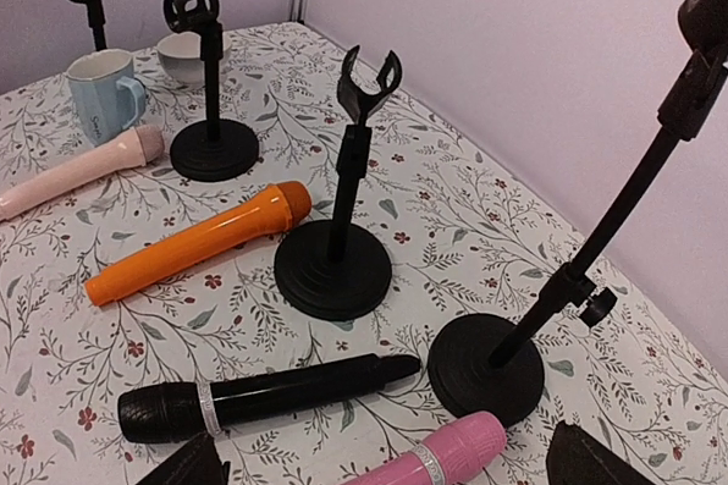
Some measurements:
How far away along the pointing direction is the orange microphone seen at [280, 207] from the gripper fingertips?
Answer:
29.9 centimeters.
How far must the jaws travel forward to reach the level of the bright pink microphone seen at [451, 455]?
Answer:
11.1 centimeters.
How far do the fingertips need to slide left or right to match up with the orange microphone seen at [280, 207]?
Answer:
Left by 9.5 centimeters.
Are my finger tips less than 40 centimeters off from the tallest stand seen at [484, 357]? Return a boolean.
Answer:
True
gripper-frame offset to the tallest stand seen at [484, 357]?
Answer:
Right by 8.9 centimeters, down by 14.8 centimeters, forward by 20.7 centimeters.
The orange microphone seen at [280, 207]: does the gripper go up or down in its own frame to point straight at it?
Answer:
Down.
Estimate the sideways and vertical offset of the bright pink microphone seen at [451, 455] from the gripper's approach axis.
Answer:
Right by 4.8 centimeters, down by 15.6 centimeters.
